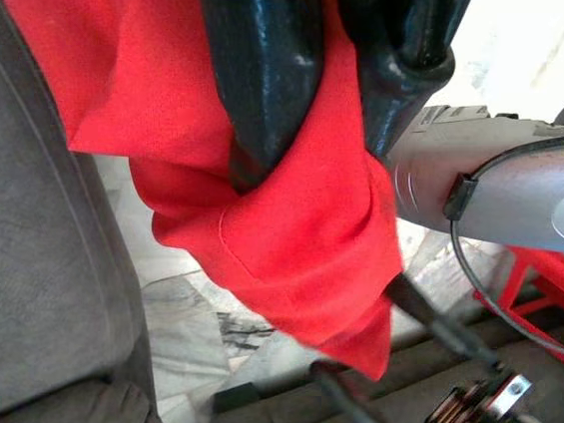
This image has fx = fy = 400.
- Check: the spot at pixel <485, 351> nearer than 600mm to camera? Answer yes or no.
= yes
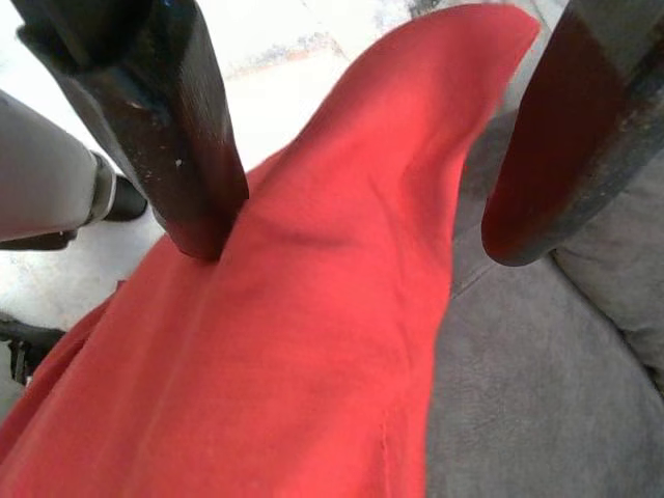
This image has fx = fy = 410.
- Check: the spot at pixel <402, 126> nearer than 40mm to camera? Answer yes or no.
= no
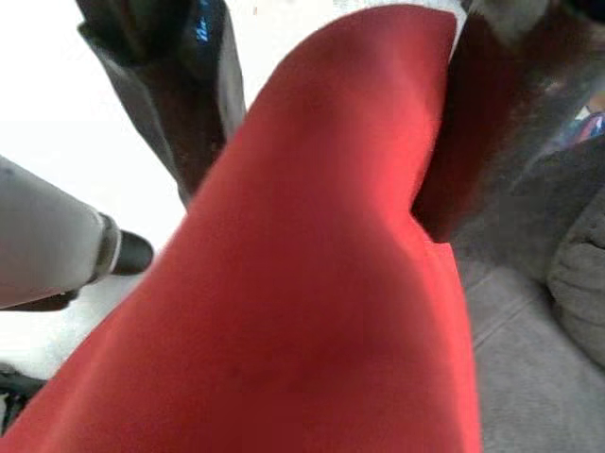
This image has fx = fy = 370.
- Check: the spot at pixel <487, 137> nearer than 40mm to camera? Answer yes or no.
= no
